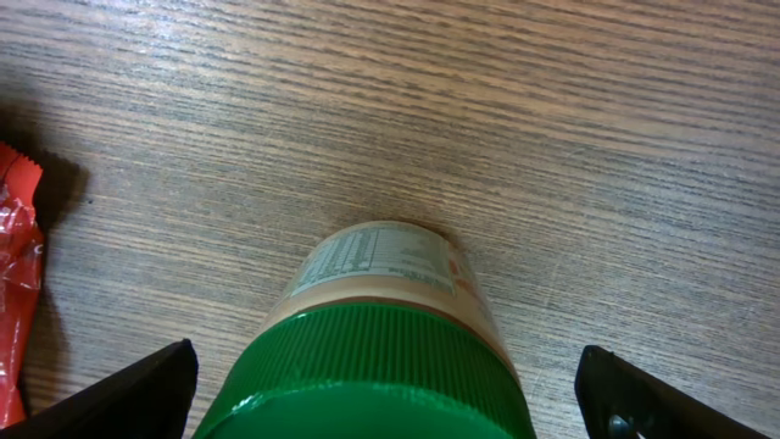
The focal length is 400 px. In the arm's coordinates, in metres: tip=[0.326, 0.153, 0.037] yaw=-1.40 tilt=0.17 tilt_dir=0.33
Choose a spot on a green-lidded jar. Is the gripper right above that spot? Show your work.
Green-lidded jar: at (380, 348)
Going straight down, the gripper lands at: (390, 279)
Gap right in the picture ~ 0.001 m
Gap up in the picture ~ 0.021 m (as if seen from straight overhead; perspective puts the point's pixel below the landing spot)
Picture right, in the arm's axes = (cos(yaw), sin(yaw)) = (cos(-1.40), sin(-1.40)) = (0.170, -0.985)
Picture up, in the arm's axes = (-sin(yaw), cos(yaw)) = (0.985, 0.170)
Move = gap right * picture right + gap up * picture up = 0.001 * (0.170, -0.985) + 0.021 * (0.985, 0.170) = (0.021, 0.003) m
Goal = tip + move = (0.326, 0.153) + (0.021, 0.003) = (0.347, 0.156) m
Length of the move = sqrt(0.021**2 + 0.003**2) = 0.021 m
Lined up (within 0.02 m)? 0.021 >= 0.02, so no
